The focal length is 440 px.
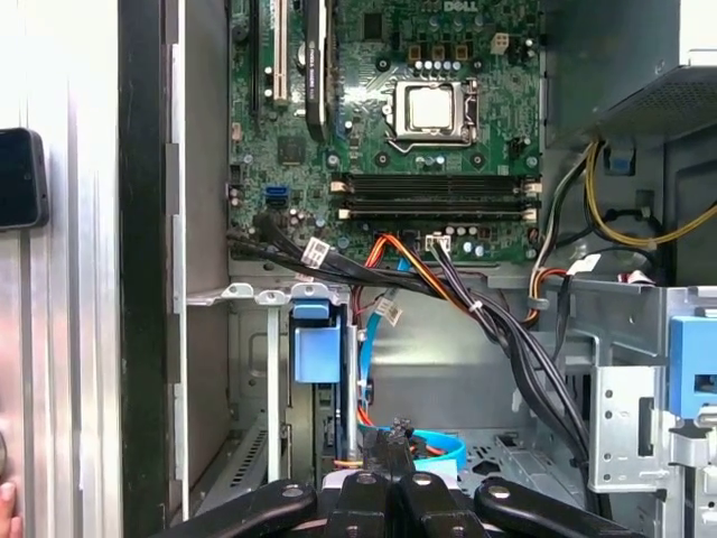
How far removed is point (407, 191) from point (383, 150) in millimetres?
39

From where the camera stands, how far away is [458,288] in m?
0.299

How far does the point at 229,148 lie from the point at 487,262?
0.746 feet

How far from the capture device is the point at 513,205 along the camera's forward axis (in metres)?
0.347

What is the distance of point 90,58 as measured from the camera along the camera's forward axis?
36.0 cm

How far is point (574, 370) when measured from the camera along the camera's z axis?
36.0cm

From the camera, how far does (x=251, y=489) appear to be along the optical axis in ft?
0.838

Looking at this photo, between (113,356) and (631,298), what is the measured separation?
0.380 meters

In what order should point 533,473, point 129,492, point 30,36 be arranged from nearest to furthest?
point 129,492
point 533,473
point 30,36

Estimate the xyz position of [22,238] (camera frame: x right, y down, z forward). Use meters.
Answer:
(-0.280, -0.030, 0.365)

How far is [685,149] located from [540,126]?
11.2cm

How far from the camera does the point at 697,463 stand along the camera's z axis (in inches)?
8.10

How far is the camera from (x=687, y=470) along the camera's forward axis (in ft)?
0.694

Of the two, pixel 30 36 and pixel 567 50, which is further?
pixel 30 36

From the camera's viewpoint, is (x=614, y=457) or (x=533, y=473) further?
(x=533, y=473)

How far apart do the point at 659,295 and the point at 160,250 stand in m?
0.236

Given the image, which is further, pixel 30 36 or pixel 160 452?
pixel 30 36

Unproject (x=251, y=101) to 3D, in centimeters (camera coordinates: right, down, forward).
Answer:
(-8.4, -13.5, 34.4)

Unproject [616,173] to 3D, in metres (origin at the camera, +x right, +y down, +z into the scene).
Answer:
(0.214, -0.084, 0.365)

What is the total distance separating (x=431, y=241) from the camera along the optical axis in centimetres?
33.1

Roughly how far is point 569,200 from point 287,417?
283 millimetres

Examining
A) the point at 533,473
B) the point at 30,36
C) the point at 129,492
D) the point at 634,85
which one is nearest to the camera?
the point at 129,492

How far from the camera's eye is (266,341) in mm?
368
